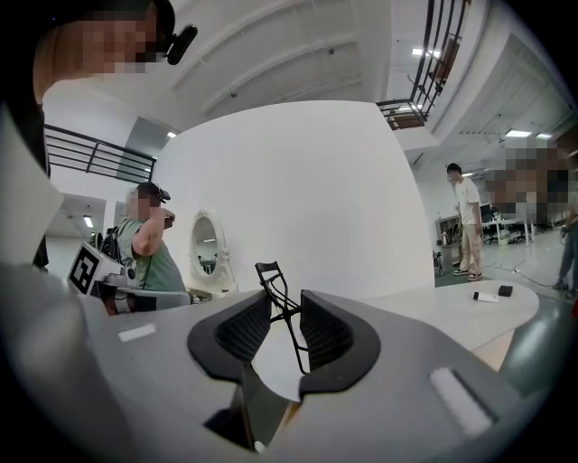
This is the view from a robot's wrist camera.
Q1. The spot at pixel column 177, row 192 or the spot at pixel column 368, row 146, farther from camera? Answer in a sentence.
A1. It would be the spot at pixel column 177, row 192.

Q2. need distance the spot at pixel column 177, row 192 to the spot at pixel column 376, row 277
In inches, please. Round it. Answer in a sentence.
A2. It's about 96in.

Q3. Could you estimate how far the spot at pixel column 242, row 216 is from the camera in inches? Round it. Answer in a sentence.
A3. That's 42in.

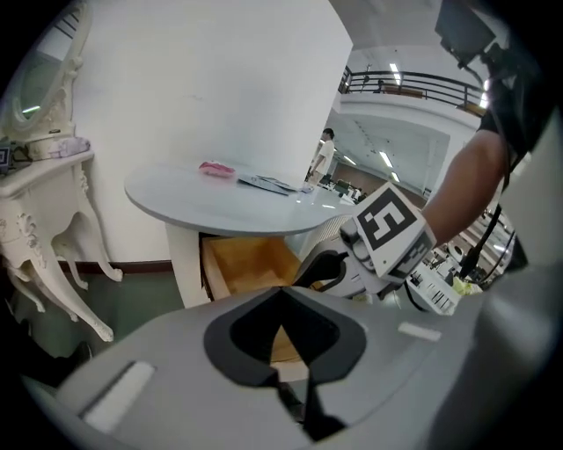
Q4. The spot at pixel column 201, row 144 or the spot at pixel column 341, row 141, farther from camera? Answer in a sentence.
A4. It would be the spot at pixel column 341, row 141.

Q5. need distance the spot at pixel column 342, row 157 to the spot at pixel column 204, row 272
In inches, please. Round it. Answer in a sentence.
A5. It's about 219in.

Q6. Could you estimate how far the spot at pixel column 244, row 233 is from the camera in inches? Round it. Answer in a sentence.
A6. That's 6in.

